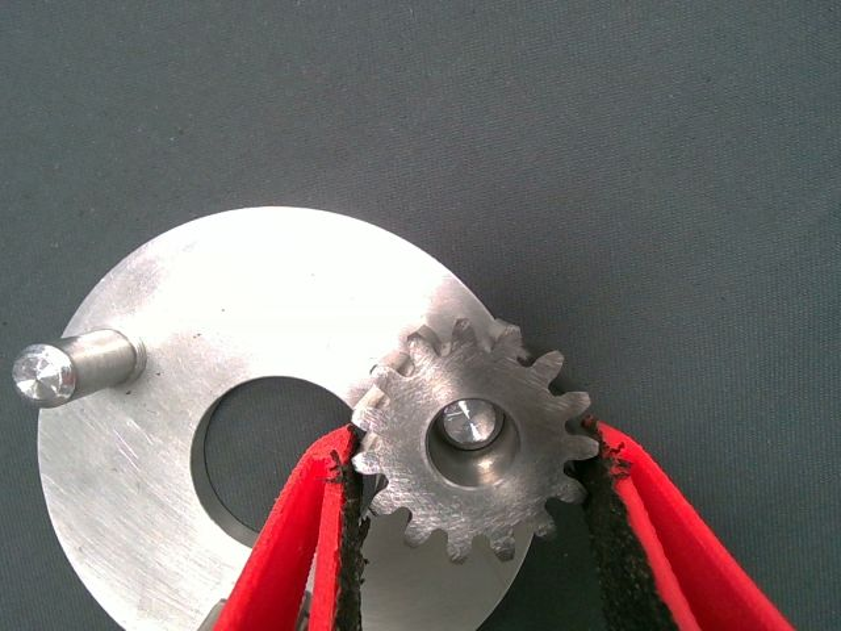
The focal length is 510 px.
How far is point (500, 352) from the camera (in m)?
0.081
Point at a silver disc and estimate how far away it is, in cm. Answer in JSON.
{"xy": [241, 296], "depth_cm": 12.8}
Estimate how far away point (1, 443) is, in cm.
14.2
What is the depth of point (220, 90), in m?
0.130
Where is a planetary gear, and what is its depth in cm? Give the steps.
Position in the image: (482, 487)
Edge pixels: (408, 510), (554, 351)
Size in pixels = sqrt((554 - 408)^2 + (510 - 351)^2) = 216 px
Actual size: about 3.5 cm
Depth = focal length * actual size / size in pixels = 510 * 3.5 / 216 = 8.3 cm
